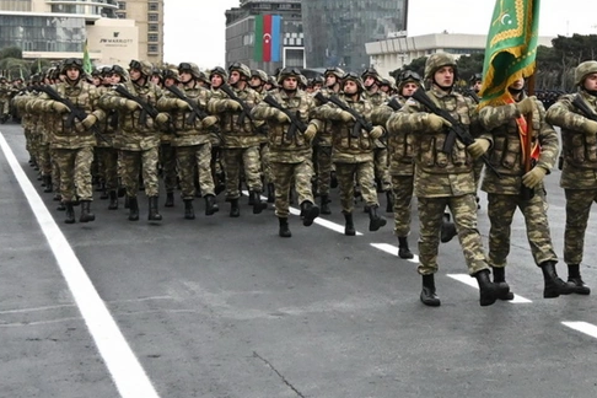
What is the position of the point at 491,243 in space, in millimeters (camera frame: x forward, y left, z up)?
(8431, -1544, -354)

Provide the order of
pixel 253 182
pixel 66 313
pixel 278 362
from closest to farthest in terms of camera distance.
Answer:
1. pixel 278 362
2. pixel 66 313
3. pixel 253 182

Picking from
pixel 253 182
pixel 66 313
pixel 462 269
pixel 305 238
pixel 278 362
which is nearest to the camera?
pixel 278 362

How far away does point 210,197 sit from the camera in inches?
540

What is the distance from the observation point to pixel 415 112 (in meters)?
8.48

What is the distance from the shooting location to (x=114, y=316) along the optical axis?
783 centimetres

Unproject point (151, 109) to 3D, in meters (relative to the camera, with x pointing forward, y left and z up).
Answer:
(13.40, 1.84, 1.13)

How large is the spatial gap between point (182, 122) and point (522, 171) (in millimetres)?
6300

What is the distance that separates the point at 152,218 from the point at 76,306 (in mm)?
4948

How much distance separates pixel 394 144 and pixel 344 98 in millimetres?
3421

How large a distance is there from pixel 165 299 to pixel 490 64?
313 cm

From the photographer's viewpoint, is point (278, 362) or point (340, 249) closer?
point (278, 362)

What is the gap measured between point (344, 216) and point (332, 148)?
2.73ft

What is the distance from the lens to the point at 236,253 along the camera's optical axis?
10560 millimetres

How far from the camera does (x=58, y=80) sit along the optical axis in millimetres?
15234

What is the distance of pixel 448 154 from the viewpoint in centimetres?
821

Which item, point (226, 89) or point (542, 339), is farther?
point (226, 89)

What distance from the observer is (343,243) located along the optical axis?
1106 cm

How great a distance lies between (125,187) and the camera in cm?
1390

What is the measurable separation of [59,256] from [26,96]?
862cm

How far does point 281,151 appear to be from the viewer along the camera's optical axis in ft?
40.0

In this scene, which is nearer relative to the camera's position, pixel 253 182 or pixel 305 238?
pixel 305 238

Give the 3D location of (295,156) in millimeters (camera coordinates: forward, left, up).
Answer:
(12193, 29, 493)
